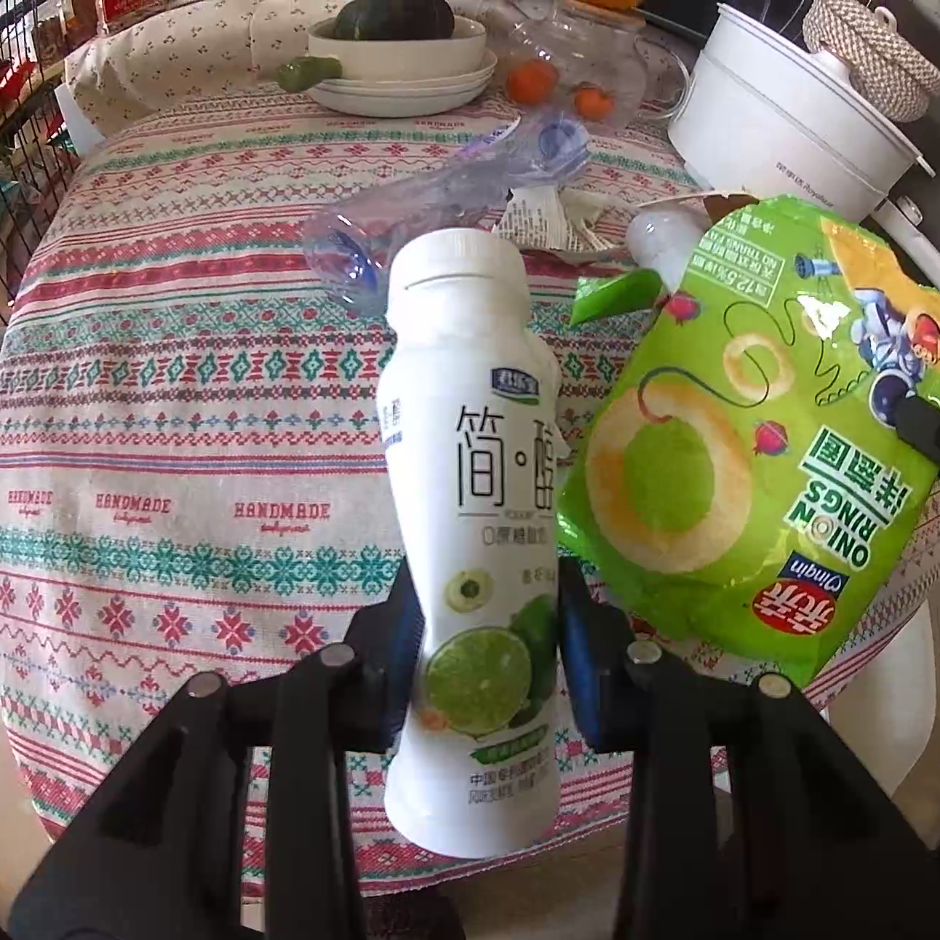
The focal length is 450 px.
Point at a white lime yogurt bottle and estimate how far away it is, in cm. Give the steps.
Location: (477, 465)
Endpoints: (403, 543), (554, 543)
Apparent size = 554 - 403 = 151 px
Physical size ≈ 3.3 cm
Distance from the camera = focal length · physical size / apparent size = 450 · 3.3 / 151 = 9.8 cm
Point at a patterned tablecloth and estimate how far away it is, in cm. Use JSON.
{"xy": [166, 379], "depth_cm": 16.9}
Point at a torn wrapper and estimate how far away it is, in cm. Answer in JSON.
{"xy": [544, 217], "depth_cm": 22.1}
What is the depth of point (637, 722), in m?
0.066
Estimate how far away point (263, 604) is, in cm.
14.6
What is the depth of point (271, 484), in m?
0.165
